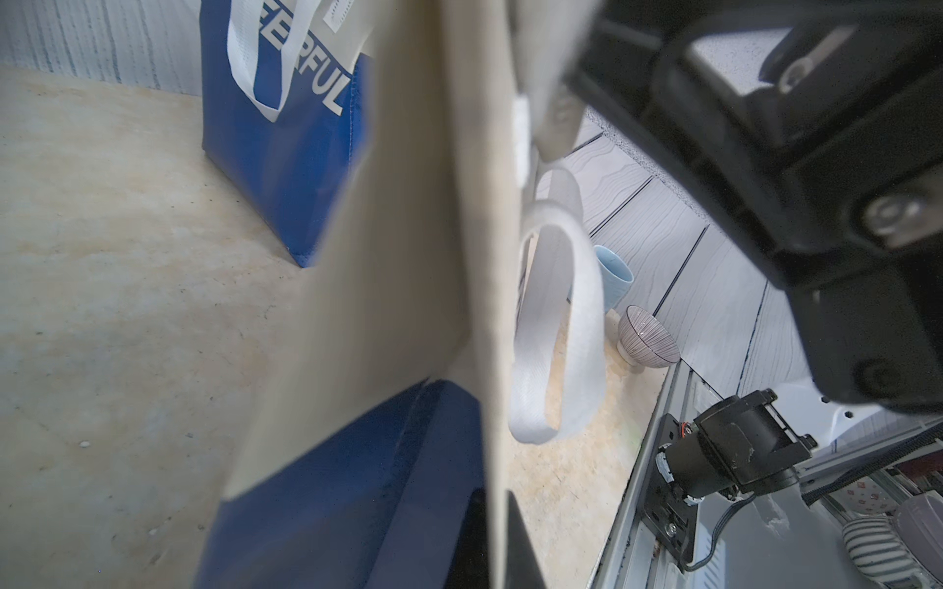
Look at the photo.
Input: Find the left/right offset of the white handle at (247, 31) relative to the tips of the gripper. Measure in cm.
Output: Left 18.6 cm
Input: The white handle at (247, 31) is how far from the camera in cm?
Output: 26.1 cm
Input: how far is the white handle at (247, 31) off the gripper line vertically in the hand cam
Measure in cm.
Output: Up 15.5 cm
